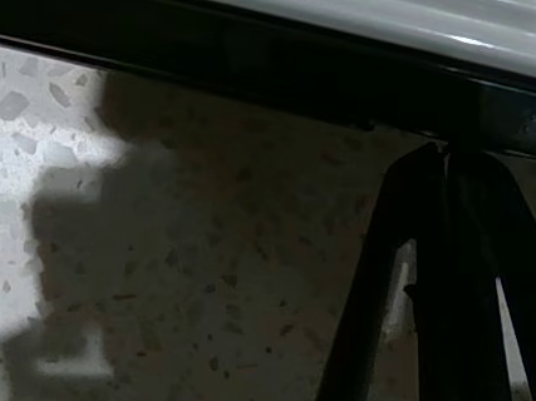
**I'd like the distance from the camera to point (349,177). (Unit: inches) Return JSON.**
{"result_in": 6.4}

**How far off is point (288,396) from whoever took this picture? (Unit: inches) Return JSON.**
{"result_in": 6.8}

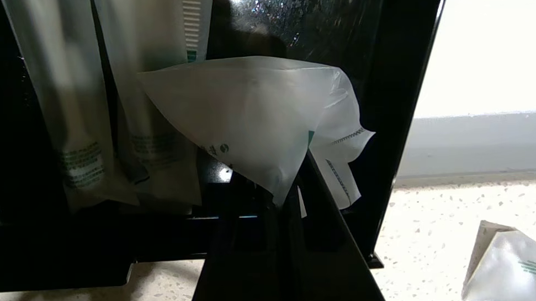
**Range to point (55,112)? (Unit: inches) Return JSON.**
{"result_in": 5.7}

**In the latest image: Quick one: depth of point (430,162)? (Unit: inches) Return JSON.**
{"result_in": 9.4}

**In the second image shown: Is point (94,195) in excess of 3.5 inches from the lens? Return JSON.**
{"result": true}

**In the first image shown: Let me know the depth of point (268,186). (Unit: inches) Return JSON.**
{"result_in": 6.5}

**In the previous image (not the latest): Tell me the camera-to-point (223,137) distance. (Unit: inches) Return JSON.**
{"result_in": 6.5}

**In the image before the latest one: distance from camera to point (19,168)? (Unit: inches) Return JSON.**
{"result_in": 6.7}

